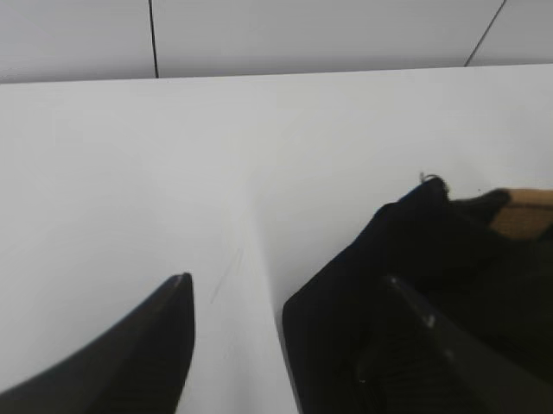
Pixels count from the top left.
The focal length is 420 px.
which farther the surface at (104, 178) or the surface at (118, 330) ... The surface at (104, 178)
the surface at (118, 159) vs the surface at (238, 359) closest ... The surface at (238, 359)
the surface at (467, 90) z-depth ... 574 millimetres
